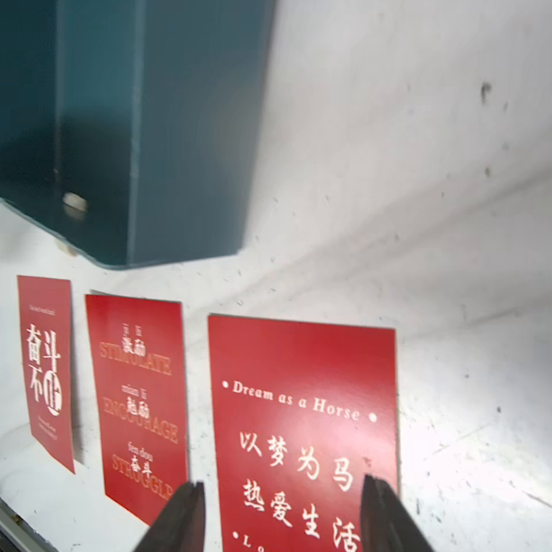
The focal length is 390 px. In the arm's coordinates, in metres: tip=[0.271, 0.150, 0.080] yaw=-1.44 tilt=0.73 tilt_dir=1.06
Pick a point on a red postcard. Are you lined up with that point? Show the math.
Red postcard: pixel (304, 385)
Spot straight below the gripper: (381, 419)
Offset right in the picture ≈ -0.036 m
Offset up in the picture ≈ 0.006 m
Picture right, in the arm's axes = (cos(yaw), sin(yaw)) = (cos(-1.44), sin(-1.44)) = (0.130, -0.991)
Picture up, in the arm's axes = (-sin(yaw), cos(yaw)) = (0.991, 0.130)
Move = offset right · picture right + offset up · picture up = -0.036 · (0.130, -0.991) + 0.006 · (0.991, 0.130) = (0.001, 0.036) m
Target = tip + move = (0.271, 0.150) + (0.001, 0.036) = (0.272, 0.186) m
Distance to move = √(0.001² + 0.036²) = 0.036 m
Lined up (within 0.02 m)? 0.036 ≥ 0.02, so no
